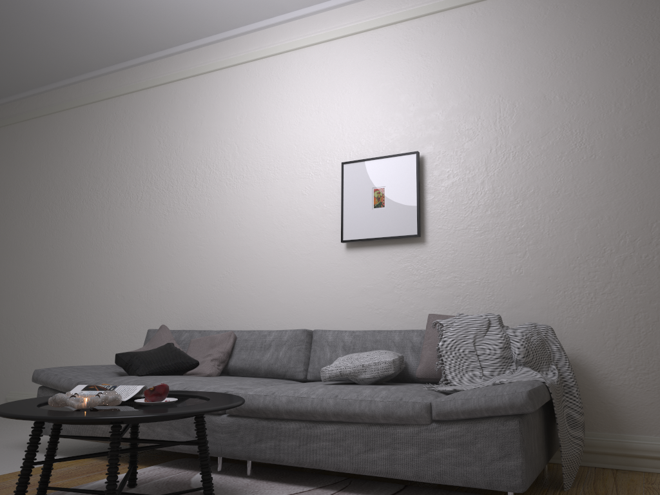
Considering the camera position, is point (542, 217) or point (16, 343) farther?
point (16, 343)

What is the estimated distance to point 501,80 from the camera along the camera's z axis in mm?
3661

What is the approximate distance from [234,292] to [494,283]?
1.99 m

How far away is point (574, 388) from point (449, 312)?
3.01 feet

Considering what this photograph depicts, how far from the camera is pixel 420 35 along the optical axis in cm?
397

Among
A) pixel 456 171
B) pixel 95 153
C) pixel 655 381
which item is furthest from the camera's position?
pixel 95 153

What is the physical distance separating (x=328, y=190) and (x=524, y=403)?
2330 mm

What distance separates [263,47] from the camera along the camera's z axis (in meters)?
4.59

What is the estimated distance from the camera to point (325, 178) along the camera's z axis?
416cm

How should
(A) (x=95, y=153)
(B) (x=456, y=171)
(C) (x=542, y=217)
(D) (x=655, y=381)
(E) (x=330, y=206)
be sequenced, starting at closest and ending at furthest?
(D) (x=655, y=381) → (C) (x=542, y=217) → (B) (x=456, y=171) → (E) (x=330, y=206) → (A) (x=95, y=153)

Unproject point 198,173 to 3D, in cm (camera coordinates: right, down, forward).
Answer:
(-128, -62, 474)

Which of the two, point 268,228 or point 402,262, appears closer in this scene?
point 402,262

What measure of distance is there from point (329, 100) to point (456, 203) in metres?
1.30

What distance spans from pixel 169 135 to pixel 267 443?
315 cm

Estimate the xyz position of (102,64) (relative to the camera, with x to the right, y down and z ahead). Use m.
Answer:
(-2.33, -1.71, 5.31)

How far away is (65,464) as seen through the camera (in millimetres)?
3161

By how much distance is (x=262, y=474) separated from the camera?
9.52 ft

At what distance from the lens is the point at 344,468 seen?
8.35ft

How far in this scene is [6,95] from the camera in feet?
19.7

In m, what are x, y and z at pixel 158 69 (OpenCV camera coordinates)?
(-1.75, -1.61, 5.13)

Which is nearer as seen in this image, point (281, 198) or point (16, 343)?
point (281, 198)

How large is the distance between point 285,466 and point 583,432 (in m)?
1.56

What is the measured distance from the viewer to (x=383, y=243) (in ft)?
12.7
